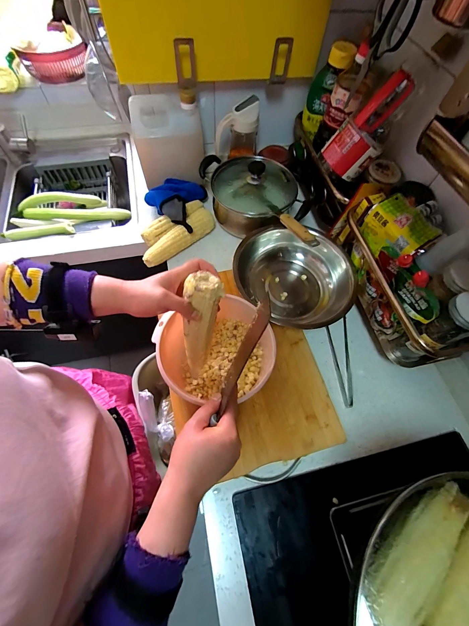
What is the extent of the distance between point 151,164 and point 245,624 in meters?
0.920

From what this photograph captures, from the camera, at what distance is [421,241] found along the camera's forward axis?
47.2cm

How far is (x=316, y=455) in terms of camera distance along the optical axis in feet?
1.579

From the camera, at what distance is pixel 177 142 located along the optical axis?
632 mm

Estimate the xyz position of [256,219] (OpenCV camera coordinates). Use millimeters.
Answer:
(52, -220, 611)

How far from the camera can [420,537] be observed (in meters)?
0.293

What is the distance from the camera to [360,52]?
504 mm

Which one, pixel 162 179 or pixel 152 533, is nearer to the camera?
pixel 152 533

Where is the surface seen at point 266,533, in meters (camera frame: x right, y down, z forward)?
(0.052, 0.356, 0.418)

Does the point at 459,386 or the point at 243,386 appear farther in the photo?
the point at 459,386

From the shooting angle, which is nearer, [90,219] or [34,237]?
[34,237]

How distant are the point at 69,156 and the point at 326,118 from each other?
0.807m

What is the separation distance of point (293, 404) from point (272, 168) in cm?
56.4

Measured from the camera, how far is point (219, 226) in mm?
693

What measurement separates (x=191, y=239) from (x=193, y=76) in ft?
1.156

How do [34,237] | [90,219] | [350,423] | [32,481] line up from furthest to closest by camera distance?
[90,219] → [34,237] → [350,423] → [32,481]

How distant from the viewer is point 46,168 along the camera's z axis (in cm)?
84.4

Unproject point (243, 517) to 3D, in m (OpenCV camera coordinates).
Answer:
(0.014, 0.333, 0.422)

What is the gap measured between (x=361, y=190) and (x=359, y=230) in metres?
0.083

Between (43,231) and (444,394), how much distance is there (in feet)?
3.294

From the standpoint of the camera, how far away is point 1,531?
160mm

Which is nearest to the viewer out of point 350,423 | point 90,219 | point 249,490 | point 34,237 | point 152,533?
point 152,533

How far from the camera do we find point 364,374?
1.817ft
